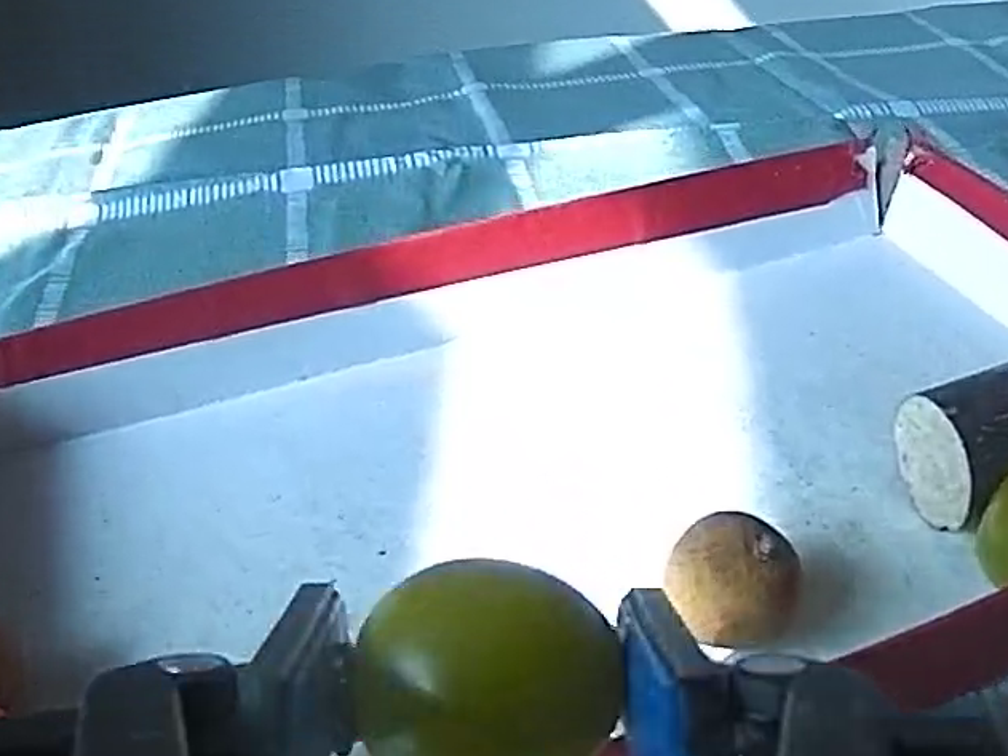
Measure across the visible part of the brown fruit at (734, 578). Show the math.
Actual span ≈ 2.8 cm
Edges: (663, 578), (801, 578)
Span in pixels = 801 - 663 = 138 px
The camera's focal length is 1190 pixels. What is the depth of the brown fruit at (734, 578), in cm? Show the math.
Depth = focal length * actual span / span in pixels = 1190 * 2.8 / 138 = 24.1 cm
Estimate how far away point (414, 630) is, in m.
0.14
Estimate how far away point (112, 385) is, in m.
0.33
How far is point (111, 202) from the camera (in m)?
0.49
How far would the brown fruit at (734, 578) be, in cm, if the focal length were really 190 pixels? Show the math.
Depth = focal length * actual span / span in pixels = 190 * 2.8 / 138 = 3.9 cm
